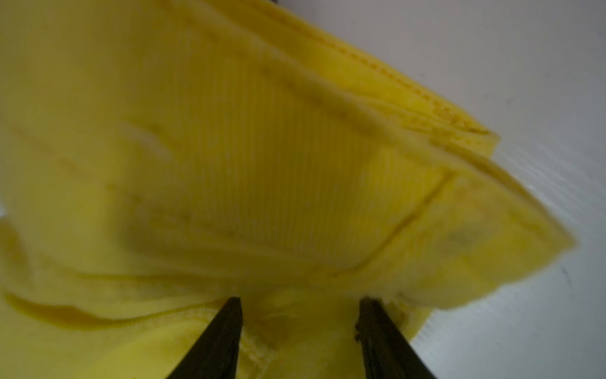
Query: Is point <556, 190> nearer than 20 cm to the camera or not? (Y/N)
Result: Y
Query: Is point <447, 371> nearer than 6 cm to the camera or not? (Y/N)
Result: N
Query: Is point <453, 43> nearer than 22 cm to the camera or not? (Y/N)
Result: Y
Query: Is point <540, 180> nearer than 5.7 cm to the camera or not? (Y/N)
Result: N
